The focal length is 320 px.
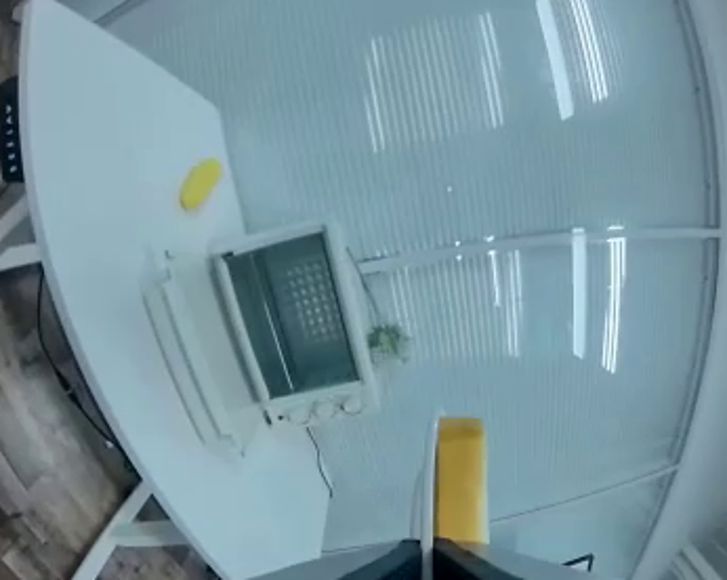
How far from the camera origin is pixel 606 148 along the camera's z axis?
840mm

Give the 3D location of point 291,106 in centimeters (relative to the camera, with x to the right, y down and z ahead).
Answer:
(-20.2, -50.4, 86.7)

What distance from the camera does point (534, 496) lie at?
3.349ft

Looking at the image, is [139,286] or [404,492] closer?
[139,286]

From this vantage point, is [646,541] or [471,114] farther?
[646,541]

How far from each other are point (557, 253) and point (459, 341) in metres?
0.416

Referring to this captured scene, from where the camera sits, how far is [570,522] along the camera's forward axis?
104.6cm

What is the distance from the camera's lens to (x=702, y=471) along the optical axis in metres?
0.978

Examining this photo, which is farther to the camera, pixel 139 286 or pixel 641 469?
pixel 641 469

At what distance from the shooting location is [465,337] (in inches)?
36.87

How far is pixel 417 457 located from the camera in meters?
0.992

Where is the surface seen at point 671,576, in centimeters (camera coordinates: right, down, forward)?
(246.6, 212.7, 109.2)

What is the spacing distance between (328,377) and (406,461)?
0.551 meters

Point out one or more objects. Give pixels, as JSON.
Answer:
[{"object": "bread", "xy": [459, 471]}, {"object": "plate", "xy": [427, 522]}]

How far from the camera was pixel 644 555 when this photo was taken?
108.8 cm

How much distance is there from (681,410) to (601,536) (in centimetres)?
84.9

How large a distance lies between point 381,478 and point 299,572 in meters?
1.118

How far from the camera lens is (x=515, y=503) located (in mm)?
1025
